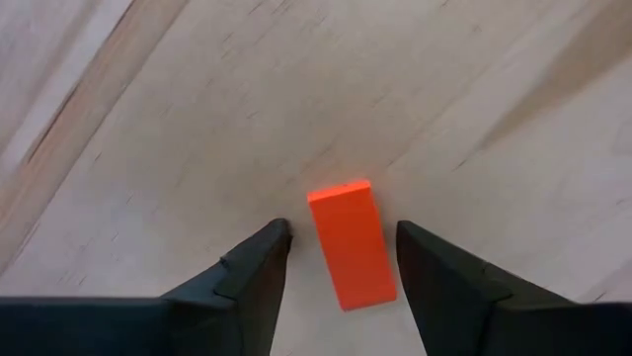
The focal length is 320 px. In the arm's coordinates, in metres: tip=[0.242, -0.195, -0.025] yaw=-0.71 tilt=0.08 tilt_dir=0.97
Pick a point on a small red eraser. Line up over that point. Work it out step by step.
Small red eraser: at (353, 242)
Spot straight below the gripper: (347, 236)
Offset right in the image ≈ 0.001 m
Offset up in the image ≈ 0.003 m
Image right, in the arm's axes = (cos(yaw), sin(yaw)) = (cos(-0.71), sin(-0.71)) = (0.758, -0.652)
Image up, in the arm's axes = (-sin(yaw), cos(yaw)) = (0.652, 0.758)
Move = offset right × image right + offset up × image up = 0.001 × (0.758, -0.652) + 0.003 × (0.652, 0.758) = (0.003, 0.002) m
Target = tip + move = (0.242, -0.195) + (0.003, 0.002) = (0.245, -0.193) m
Length of the move = √(0.003² + 0.002²) = 0.004 m
Lined up before the move (within 0.02 m)? 0.004 < 0.02, so yes
